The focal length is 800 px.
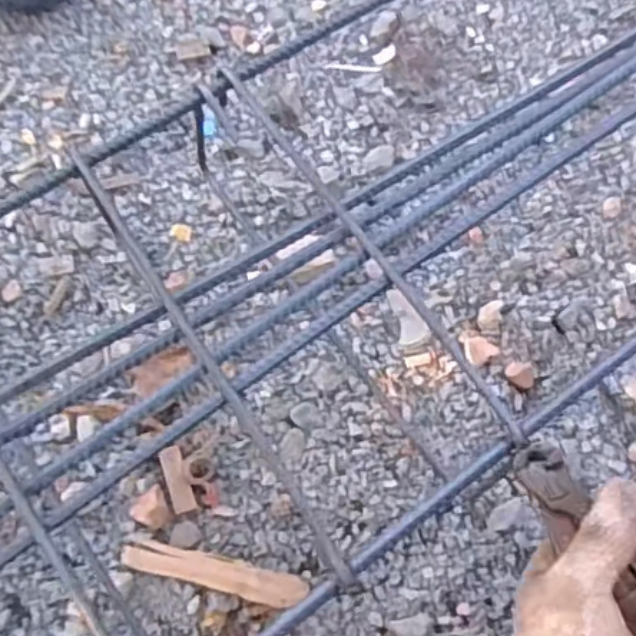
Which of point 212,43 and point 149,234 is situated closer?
point 149,234

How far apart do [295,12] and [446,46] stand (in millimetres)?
157

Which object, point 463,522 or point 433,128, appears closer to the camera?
point 463,522

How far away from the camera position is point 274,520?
63.9 cm

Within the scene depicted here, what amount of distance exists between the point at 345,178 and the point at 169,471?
319mm

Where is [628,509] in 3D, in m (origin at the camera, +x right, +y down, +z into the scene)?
(0.156, 0.097, 0.399)

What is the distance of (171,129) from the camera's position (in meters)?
0.771

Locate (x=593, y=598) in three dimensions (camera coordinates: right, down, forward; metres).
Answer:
(0.133, 0.136, 0.381)

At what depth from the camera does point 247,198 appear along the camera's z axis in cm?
74.9

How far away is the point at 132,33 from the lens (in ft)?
2.641

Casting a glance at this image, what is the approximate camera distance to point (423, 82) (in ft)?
2.653

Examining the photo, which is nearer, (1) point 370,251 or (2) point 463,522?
(1) point 370,251

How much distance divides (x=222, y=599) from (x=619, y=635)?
12.91 inches

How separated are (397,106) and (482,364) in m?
0.275

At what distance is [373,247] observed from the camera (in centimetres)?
51.6

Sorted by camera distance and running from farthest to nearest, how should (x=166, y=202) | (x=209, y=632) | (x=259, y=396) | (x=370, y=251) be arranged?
(x=166, y=202)
(x=259, y=396)
(x=209, y=632)
(x=370, y=251)

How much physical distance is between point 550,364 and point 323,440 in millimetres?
217

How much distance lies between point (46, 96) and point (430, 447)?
49.1 cm

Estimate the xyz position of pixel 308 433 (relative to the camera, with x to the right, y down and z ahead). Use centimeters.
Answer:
(-0.8, 9.8, 66.9)

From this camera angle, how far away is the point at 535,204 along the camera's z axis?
76.2cm

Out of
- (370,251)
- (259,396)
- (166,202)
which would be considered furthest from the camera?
(166,202)

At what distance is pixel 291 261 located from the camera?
52.7 cm

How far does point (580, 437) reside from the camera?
2.252 feet
